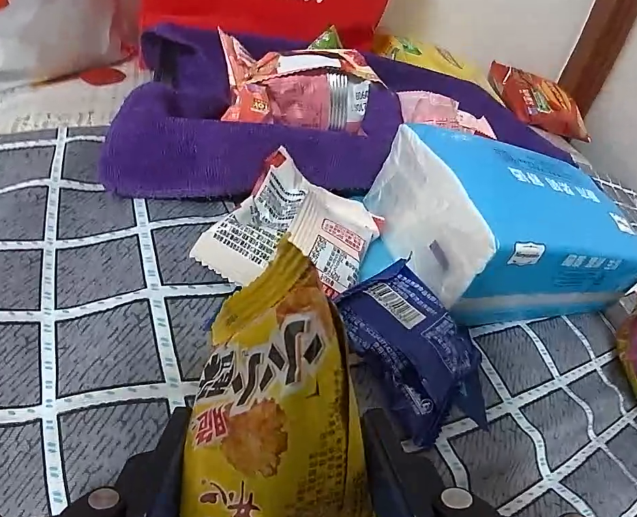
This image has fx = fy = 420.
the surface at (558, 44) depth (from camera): 57 cm.
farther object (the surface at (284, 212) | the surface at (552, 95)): The surface at (552, 95).
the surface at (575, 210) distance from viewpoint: 18 cm.
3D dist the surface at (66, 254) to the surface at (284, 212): 9 cm.
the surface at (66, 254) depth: 15 cm.
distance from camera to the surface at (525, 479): 13 cm.
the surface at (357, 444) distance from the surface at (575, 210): 16 cm.
